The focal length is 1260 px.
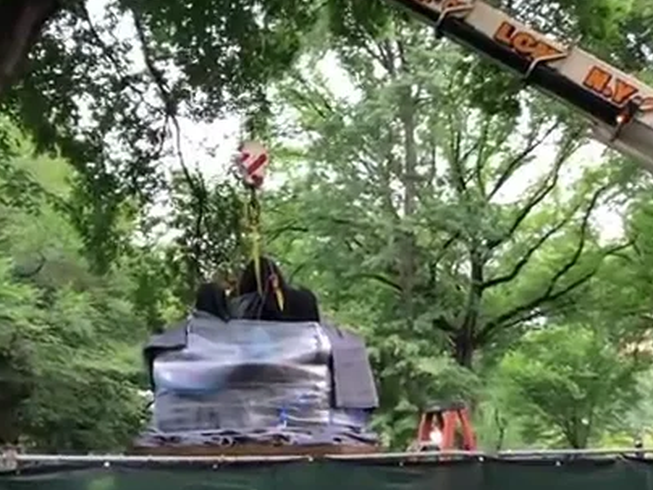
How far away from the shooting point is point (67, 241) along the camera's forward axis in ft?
75.5

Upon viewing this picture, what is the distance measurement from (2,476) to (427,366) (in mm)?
16050

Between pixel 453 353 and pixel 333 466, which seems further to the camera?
pixel 453 353

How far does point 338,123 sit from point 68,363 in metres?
6.80

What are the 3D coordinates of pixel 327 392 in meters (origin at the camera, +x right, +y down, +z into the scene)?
(0.00, 0.88, 7.59)

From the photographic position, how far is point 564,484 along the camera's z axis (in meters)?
6.48

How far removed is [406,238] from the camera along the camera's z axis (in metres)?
23.2

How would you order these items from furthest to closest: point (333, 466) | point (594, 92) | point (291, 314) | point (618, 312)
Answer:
1. point (618, 312)
2. point (594, 92)
3. point (291, 314)
4. point (333, 466)

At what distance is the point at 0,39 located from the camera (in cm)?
1162

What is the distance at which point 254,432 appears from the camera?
7.33 m

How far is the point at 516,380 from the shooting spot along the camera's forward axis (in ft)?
99.4

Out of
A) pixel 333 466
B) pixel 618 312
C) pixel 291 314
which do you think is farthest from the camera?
pixel 618 312

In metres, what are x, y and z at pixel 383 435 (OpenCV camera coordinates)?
(0.96, 3.21, 21.34)

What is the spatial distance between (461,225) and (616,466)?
1685cm

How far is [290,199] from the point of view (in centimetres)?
2493

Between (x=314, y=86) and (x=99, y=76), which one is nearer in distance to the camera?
(x=99, y=76)

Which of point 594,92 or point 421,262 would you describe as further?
point 421,262

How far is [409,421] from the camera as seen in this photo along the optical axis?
21.5m

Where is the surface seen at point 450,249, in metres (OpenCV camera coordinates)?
(2.36, 0.09, 24.14)

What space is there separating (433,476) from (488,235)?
17741mm

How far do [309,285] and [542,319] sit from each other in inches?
201

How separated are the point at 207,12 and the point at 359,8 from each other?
177 centimetres

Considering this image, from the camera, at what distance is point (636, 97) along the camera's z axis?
10024 mm
